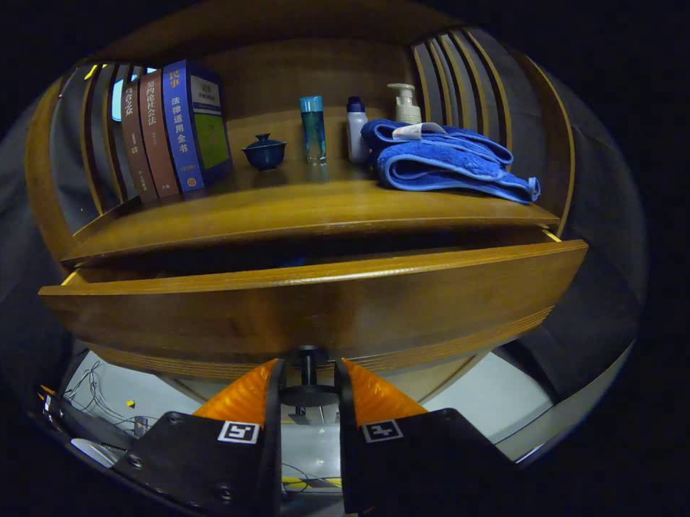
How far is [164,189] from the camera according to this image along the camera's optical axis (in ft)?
0.88

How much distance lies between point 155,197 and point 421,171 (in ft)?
1.22

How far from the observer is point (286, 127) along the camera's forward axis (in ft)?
1.30

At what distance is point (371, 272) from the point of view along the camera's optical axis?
10.3 centimetres

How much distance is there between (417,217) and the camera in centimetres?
14.8

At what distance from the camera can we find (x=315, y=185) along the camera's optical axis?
0.754ft

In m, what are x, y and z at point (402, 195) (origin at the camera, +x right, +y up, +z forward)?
(0.051, 0.061, 0.192)

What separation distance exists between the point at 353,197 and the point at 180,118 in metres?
0.29

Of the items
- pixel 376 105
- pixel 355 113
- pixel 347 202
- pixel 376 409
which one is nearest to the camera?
pixel 376 409

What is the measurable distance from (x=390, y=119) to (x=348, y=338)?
494 mm

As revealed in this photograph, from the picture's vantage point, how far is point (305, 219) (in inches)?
5.81

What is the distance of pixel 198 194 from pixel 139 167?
145 mm

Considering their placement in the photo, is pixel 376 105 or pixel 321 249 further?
pixel 376 105

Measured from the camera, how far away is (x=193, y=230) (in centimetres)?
14.3

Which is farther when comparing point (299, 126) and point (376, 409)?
point (299, 126)

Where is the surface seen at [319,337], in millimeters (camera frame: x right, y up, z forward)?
(-13, -48, 119)

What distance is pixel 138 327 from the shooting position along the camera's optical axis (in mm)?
100

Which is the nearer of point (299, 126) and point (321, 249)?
point (321, 249)

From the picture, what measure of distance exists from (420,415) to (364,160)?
389mm

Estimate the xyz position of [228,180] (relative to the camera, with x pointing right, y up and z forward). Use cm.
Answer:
(-17.2, 13.9, 30.8)

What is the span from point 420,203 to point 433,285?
3.54 inches

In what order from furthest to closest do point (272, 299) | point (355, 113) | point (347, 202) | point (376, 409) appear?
point (355, 113) → point (347, 202) → point (272, 299) → point (376, 409)

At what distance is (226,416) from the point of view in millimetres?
63
